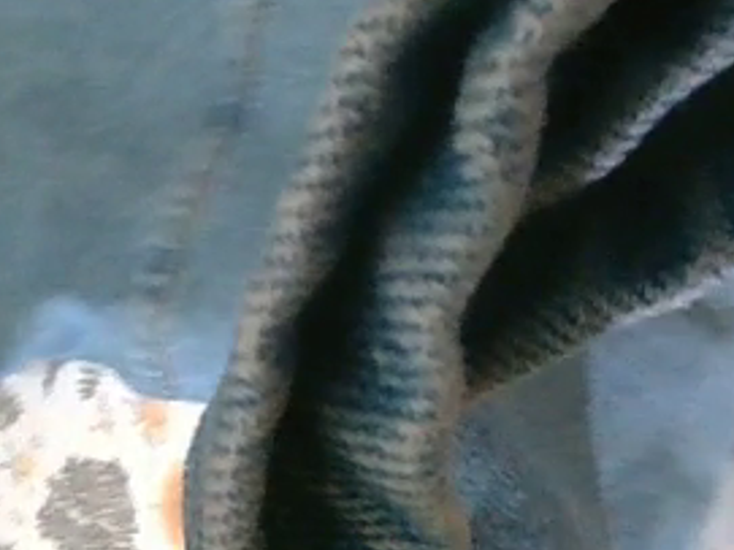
true distance the spot at pixel x=418, y=9 to the spot at pixel x=63, y=245 = 34.1 centimeters
depth order the spot at pixel x=480, y=101 vs the spot at pixel x=63, y=245 - farther = the spot at pixel x=63, y=245
camera range to the spot at pixel x=410, y=231 = 6.4 centimeters
true distance the spot at pixel x=480, y=101 to the spot at pixel x=410, y=231 = 0.9 centimeters
viewer distance to the spot at pixel x=418, y=396 = 6.5 centimeters
nearer item, the spot at pixel x=231, y=258 vs the spot at pixel x=697, y=402 = the spot at pixel x=697, y=402
